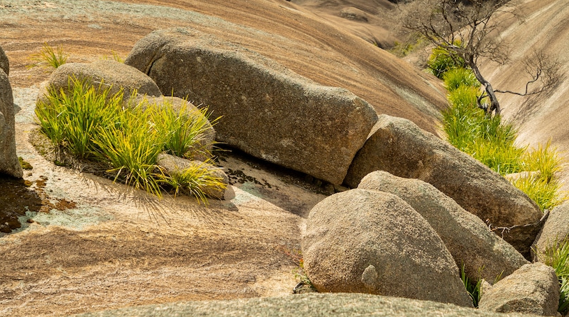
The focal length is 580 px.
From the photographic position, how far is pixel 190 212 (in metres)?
5.46

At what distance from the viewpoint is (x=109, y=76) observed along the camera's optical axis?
666cm

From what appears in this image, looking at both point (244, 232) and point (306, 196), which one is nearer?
point (244, 232)

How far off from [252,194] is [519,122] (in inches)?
345

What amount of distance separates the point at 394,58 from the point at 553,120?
6.74 metres

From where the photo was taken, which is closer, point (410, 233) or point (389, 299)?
point (389, 299)

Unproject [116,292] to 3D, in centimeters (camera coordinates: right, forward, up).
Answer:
(-114, 405, -92)

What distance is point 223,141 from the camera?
744 centimetres

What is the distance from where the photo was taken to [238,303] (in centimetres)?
295

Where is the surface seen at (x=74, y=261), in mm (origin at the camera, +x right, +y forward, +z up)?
(-1497, 4245, -735)

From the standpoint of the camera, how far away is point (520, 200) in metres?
6.93

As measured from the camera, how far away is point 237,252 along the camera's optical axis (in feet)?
16.6

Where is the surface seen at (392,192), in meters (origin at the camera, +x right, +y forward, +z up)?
(1.04, 5.57, -0.33)

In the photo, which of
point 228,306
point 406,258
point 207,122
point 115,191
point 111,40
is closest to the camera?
point 228,306

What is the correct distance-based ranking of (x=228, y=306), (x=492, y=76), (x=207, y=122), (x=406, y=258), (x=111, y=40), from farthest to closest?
(x=492, y=76)
(x=111, y=40)
(x=207, y=122)
(x=406, y=258)
(x=228, y=306)

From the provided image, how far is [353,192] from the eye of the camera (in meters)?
5.02

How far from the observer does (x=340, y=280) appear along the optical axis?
4.37m

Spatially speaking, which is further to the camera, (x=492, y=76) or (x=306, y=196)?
(x=492, y=76)

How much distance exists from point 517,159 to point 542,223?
121 inches

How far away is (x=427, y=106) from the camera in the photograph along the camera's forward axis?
46.0 ft

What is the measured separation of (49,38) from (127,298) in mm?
6211

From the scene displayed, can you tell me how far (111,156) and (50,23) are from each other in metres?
5.07

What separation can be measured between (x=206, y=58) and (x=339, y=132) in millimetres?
1892
